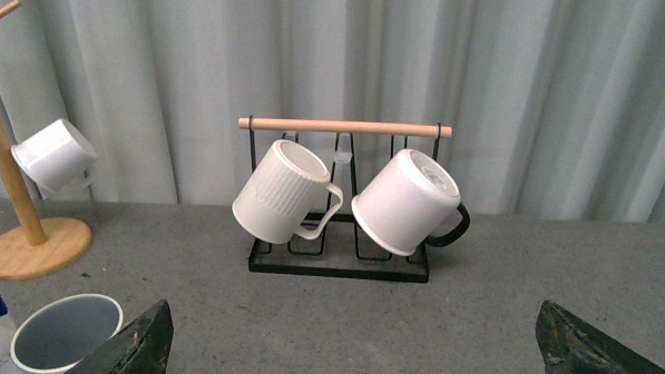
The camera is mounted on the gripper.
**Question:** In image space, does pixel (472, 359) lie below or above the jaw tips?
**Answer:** below

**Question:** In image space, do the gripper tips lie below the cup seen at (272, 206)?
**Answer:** yes

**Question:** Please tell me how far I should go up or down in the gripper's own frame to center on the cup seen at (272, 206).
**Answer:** down: 0.169 m

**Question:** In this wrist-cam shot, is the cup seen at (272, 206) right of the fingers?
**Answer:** no

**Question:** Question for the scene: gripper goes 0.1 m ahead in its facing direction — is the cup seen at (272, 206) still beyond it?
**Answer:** yes

